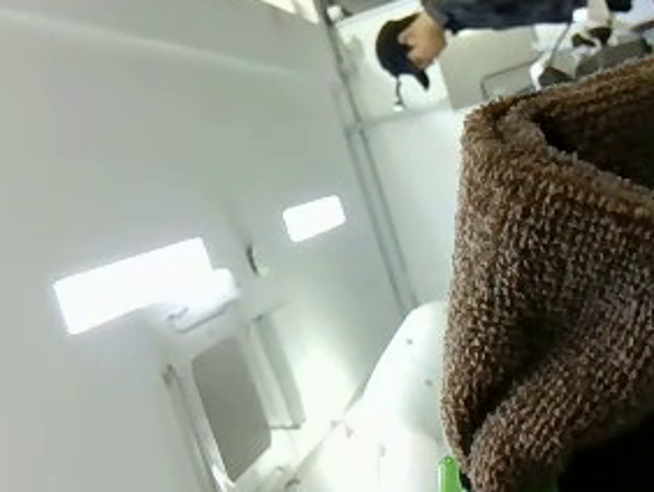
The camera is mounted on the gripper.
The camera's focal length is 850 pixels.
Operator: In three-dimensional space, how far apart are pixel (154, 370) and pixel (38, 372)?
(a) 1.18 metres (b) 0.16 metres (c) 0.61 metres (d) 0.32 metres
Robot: c
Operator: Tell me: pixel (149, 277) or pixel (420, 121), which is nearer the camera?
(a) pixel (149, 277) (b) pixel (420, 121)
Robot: a
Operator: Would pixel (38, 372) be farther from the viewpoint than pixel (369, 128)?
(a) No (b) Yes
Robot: a
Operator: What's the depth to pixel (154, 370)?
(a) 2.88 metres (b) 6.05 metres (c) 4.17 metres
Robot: a
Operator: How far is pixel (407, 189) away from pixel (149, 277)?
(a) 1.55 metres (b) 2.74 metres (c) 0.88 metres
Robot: b
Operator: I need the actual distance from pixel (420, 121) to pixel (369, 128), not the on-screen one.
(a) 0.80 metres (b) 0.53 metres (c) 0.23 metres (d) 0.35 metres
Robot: d
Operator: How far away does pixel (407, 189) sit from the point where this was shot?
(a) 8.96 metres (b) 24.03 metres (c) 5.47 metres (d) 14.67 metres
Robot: c
